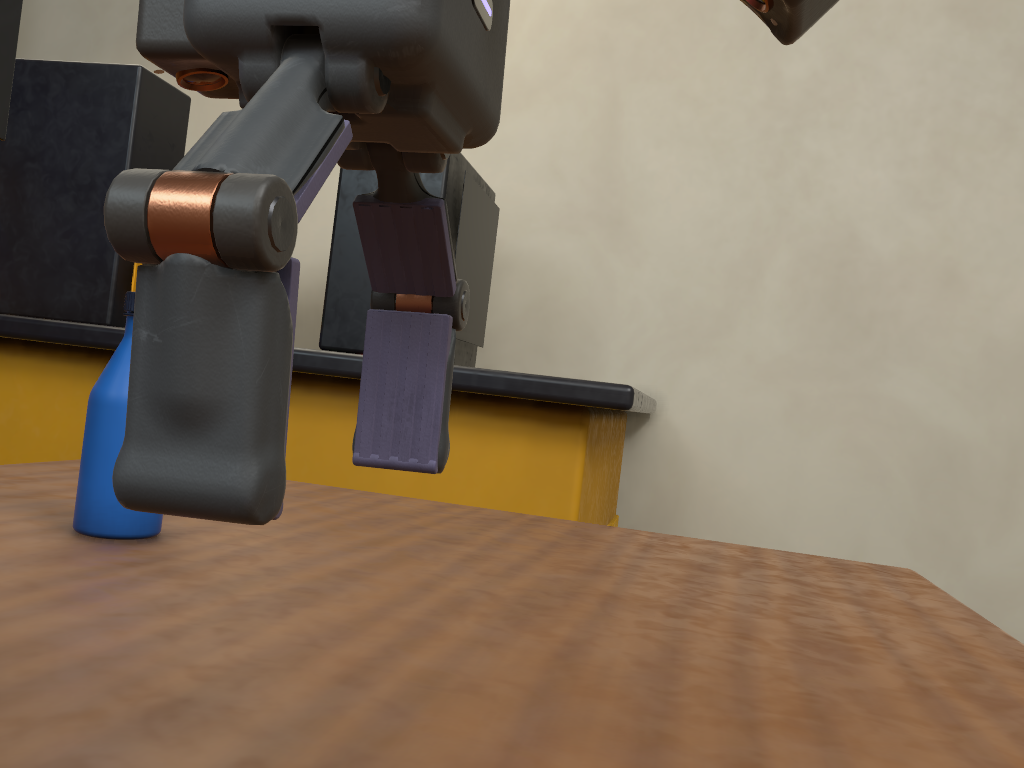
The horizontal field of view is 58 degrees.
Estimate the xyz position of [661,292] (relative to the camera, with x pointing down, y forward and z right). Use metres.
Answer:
(-0.248, 2.490, 0.405)

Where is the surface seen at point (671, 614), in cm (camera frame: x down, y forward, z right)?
(17.6, 70.3, 12.2)

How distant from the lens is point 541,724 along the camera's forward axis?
0.431 metres

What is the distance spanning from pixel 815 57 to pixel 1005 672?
213.8cm

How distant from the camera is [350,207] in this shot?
6.133 ft

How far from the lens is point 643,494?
2480 mm

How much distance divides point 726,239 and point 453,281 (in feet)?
7.600

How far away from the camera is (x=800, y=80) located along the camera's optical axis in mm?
2442

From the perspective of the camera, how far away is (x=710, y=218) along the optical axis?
247.3 cm

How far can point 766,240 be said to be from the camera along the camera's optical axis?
244.4cm

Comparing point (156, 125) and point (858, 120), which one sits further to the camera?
point (858, 120)

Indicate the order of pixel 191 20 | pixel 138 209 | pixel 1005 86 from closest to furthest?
pixel 138 209
pixel 191 20
pixel 1005 86

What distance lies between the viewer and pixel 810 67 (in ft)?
8.001

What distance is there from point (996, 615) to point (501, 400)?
157.8 centimetres

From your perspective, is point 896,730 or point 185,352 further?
point 896,730

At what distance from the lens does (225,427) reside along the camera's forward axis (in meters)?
0.144

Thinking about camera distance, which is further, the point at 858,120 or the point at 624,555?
the point at 858,120

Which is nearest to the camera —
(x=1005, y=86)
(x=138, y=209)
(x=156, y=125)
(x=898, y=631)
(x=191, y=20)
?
(x=138, y=209)

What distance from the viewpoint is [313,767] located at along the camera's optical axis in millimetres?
355

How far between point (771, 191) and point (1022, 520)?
1.048 m

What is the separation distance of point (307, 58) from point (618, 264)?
2.379 meters

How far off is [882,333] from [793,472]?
42.6 centimetres

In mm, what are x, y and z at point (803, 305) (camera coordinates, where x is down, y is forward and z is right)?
(-207, 2420, 768)
